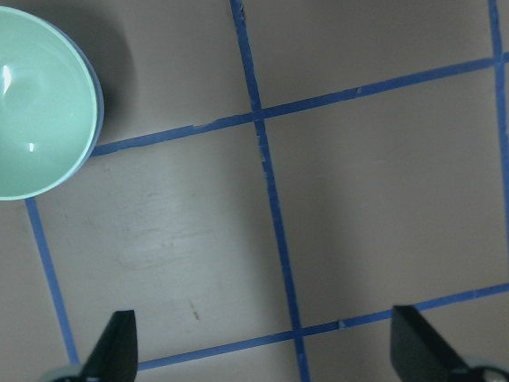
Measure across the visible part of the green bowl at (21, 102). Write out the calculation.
Real size ≈ 14.7 cm
Edges: (20, 11), (20, 198)
Size in the image = 198 - 11 = 187 px
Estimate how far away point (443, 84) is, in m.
0.409
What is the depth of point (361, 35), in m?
0.399
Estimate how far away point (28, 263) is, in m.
0.428
